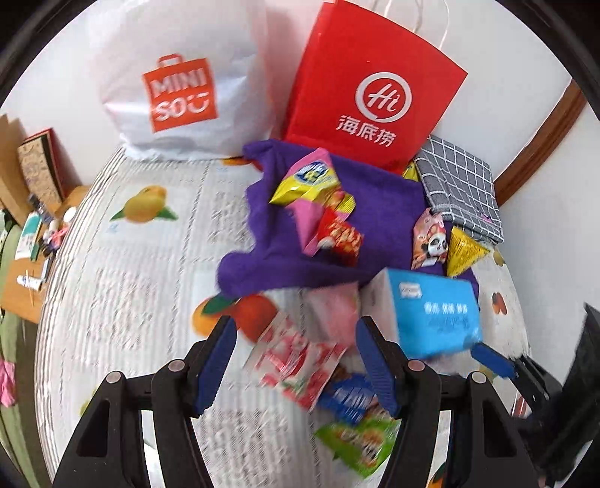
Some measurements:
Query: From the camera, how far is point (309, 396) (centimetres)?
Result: 16.7 cm
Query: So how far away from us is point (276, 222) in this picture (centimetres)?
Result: 24.6 cm
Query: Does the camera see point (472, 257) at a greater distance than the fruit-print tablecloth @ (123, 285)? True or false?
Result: true
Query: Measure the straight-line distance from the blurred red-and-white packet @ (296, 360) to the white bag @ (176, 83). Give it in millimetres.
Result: 323 mm
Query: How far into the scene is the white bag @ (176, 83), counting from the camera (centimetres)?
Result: 18.2 cm
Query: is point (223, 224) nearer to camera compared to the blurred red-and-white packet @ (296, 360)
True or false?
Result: false
